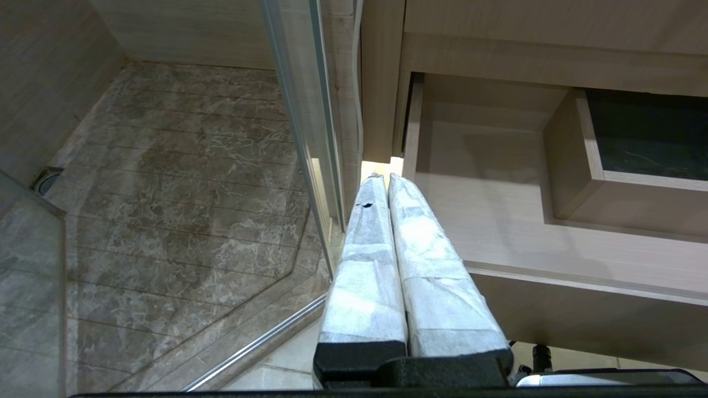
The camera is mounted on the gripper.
> How far does pixel (182, 366) lie from the point of view of this shot?
0.683 m
> How far into the scene is pixel (180, 293), counting from the camera?
0.752 m
> By how much does the camera's distance to pixel (93, 56) exceed its distance to pixel (495, 124)?
0.377 m
> Not the pixel distance, the real one: how far is pixel (495, 124) from pixel (109, 33)?
1.151 m
> Depth estimate for pixel (109, 33), please.
1.090 m
> Is pixel (84, 147) more than 2 m from where the picture was taken?
no
